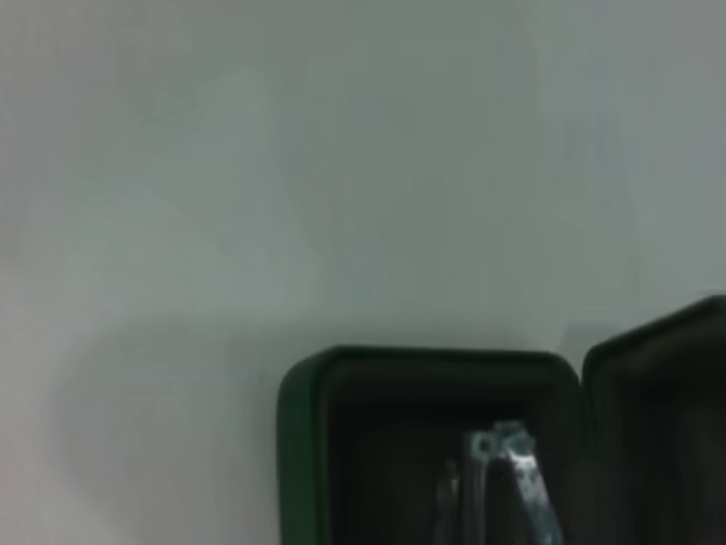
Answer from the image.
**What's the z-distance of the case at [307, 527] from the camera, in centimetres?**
20.8 cm

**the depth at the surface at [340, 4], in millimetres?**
253 mm

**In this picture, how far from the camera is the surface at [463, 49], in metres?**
0.266 m

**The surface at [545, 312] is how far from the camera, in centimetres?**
25.9 cm

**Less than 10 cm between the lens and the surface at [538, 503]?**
no

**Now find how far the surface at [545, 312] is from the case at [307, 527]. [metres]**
0.082 m

